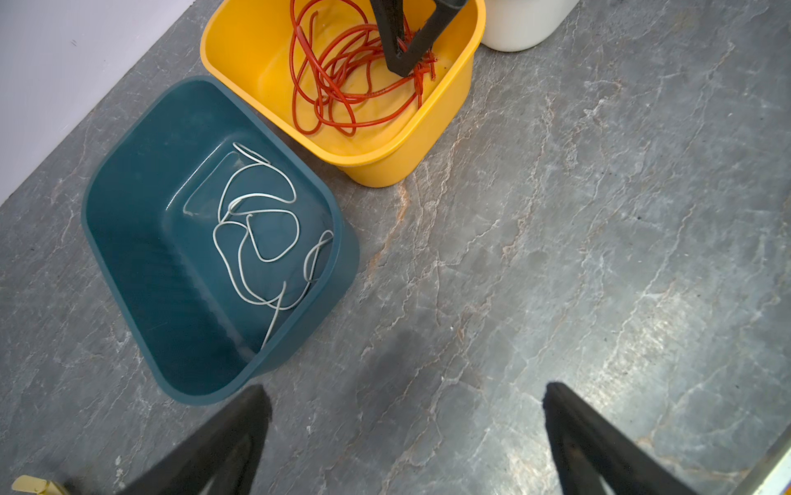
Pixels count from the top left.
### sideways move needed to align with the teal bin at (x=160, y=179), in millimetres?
Left by 242 millimetres.

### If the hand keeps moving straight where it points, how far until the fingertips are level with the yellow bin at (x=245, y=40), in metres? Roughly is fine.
0.29 metres.

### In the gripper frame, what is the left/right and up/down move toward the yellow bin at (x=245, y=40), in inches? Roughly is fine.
Left by 6 inches; up by 5 inches.

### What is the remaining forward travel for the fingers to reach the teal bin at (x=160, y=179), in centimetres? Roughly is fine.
22 centimetres.

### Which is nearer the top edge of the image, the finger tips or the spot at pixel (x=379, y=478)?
The finger tips.

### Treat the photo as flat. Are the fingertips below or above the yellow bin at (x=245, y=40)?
Below.

